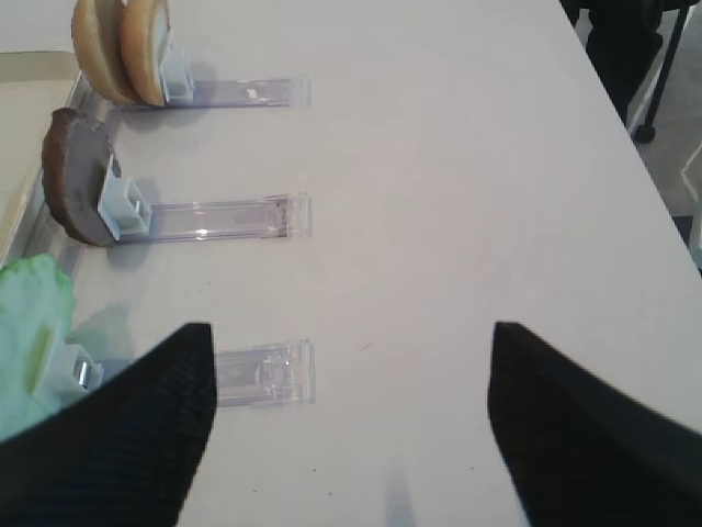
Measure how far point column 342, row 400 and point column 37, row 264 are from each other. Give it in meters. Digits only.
0.186
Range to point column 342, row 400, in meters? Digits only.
0.321
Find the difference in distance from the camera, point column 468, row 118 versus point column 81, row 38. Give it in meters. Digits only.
0.078
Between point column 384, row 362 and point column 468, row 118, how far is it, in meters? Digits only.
0.247
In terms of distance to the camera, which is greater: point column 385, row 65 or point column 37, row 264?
point column 385, row 65
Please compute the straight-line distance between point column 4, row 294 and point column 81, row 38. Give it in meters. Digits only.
0.217
